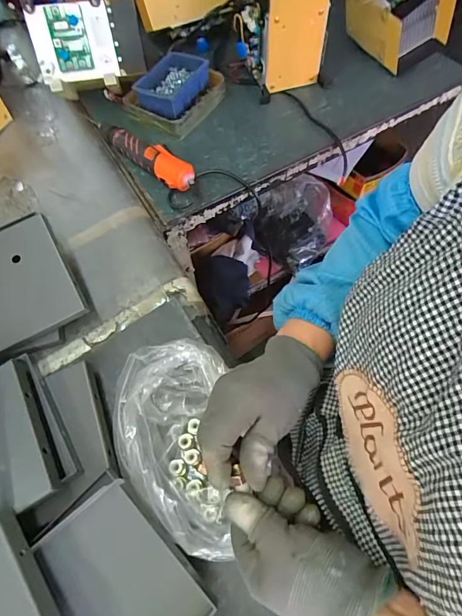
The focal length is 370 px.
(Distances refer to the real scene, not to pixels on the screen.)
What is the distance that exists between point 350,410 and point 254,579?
0.149 m

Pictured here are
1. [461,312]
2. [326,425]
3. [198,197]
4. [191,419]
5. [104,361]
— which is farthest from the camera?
[198,197]

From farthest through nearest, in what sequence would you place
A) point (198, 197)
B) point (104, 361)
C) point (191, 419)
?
point (198, 197), point (104, 361), point (191, 419)

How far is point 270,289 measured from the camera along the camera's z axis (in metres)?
1.114

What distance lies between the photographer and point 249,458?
317 millimetres

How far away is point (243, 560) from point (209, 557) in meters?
0.093

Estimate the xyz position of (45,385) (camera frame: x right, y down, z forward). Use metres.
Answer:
(-0.234, 0.097, 0.483)

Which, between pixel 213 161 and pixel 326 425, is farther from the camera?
pixel 213 161

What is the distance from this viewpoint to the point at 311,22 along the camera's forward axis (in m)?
0.709

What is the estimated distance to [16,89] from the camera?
34.79 inches

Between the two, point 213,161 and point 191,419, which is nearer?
point 191,419

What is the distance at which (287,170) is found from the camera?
0.694 metres

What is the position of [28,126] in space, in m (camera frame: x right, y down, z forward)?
(-0.446, -0.401, 0.810)

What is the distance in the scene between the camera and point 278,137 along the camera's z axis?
0.735 metres

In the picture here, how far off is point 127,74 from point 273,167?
39.2cm

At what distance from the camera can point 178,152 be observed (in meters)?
0.749

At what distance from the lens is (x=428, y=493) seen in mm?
196

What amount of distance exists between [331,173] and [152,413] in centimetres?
81.6

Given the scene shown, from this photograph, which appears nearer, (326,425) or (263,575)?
(263,575)

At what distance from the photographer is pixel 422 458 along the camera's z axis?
0.199 metres

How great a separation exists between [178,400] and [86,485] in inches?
5.34

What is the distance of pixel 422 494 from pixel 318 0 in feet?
2.747

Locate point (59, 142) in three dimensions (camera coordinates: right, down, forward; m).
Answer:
(-0.354, -0.345, 0.763)
